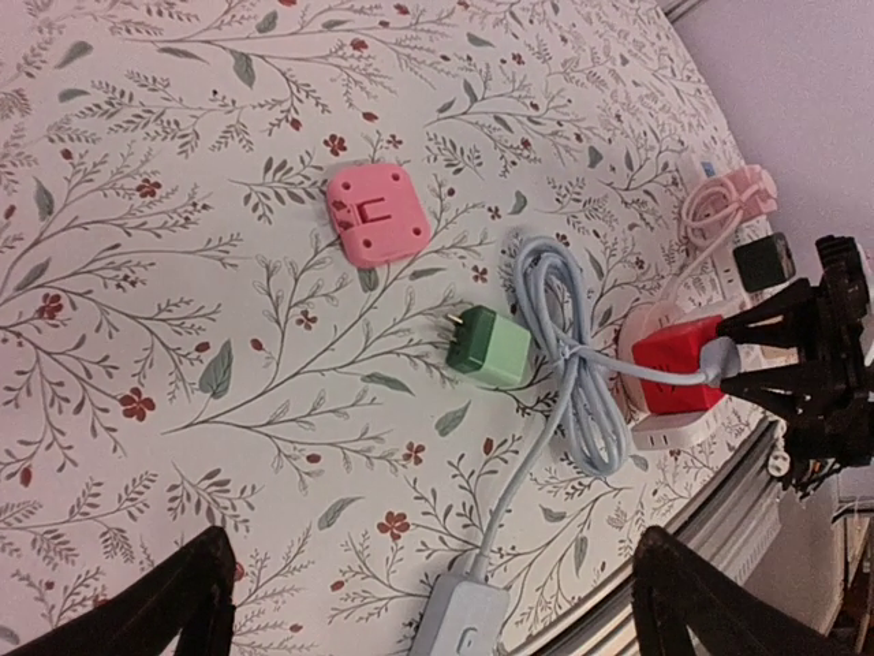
best vertical move in the frame to get closer to the white plug at pixel (466, 611): down
The answer for where the white plug at pixel (466, 611) is vertically in the image relative to the green plug at pixel (489, 345) is down.
In image coordinates, the white plug at pixel (466, 611) lies on the following side of the gripper: right.
From the camera's view, the hand is located, with respect to the green plug at pixel (489, 345), on the left.
